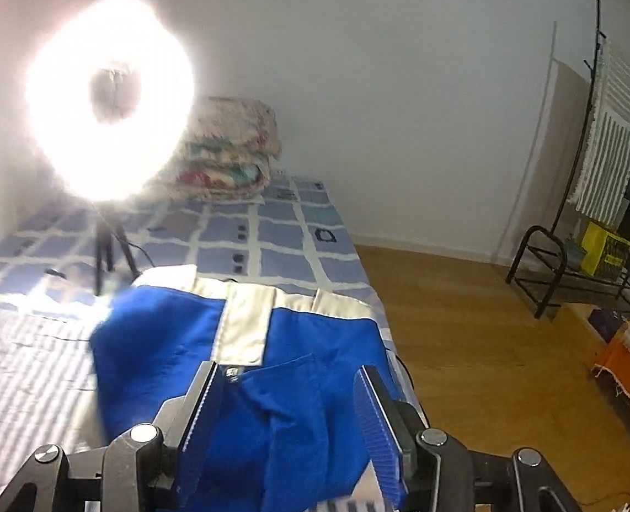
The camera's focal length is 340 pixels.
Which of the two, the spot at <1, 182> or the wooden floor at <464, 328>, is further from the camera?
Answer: the wooden floor at <464, 328>
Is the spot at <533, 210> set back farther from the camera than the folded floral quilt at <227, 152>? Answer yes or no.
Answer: yes
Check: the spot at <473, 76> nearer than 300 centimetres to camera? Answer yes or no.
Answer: yes
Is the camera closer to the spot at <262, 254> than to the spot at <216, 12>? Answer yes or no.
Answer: yes
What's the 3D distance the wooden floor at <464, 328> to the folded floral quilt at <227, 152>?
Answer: about 111.8 centimetres
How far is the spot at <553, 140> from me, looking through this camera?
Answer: about 160.7 centimetres
